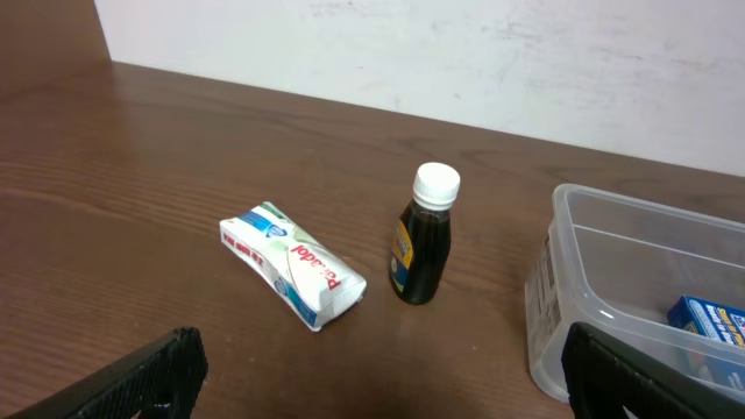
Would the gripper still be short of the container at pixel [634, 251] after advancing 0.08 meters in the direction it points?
yep
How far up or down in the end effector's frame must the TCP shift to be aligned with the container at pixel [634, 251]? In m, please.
0.087 meters down
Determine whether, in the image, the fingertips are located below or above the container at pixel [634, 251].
below
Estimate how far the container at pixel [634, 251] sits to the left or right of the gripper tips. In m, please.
0.206 meters to the right
